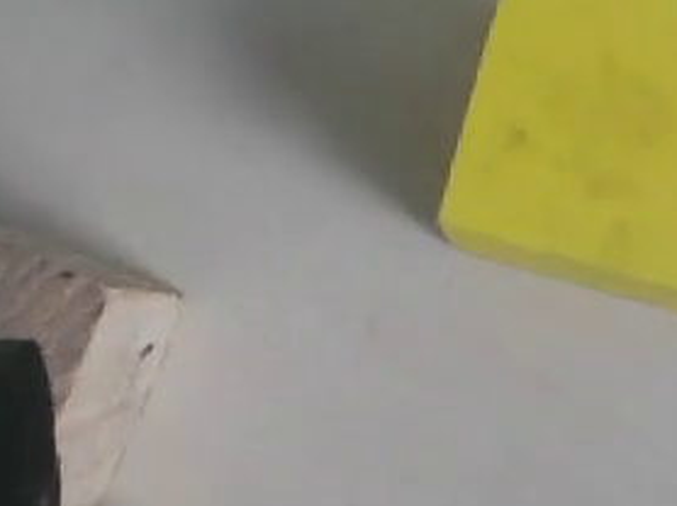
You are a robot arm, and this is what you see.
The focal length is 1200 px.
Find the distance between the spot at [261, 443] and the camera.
28.2 cm or so.
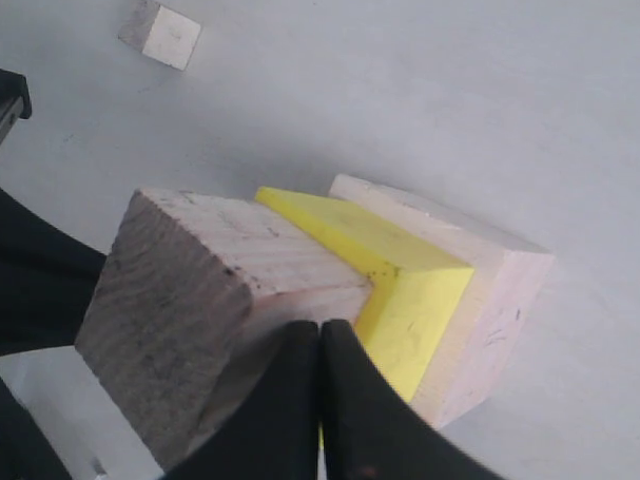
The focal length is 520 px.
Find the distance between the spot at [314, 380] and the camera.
9.3 cm or so.
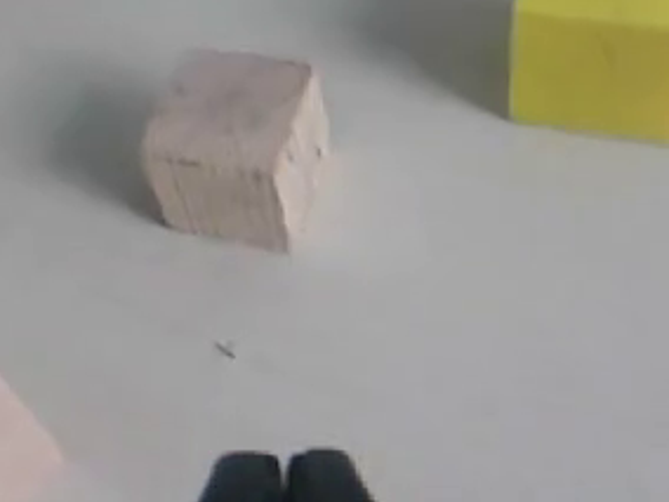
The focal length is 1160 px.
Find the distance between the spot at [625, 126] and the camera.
41.9 cm or so.
